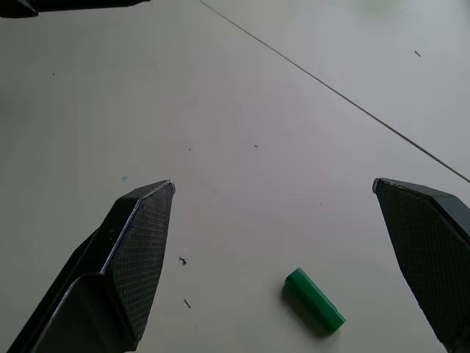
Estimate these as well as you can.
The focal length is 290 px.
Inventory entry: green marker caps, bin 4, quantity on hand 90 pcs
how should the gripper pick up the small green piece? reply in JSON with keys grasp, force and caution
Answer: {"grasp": "pinch across its long sides", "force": "light", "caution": "it may roll if nudged"}
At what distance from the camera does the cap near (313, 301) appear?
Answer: 14.5 centimeters
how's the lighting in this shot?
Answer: Dim and soft, slightly uneven
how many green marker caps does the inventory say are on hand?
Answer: 90 pcs
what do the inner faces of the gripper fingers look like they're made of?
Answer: They look like textured black rubber or plastic.
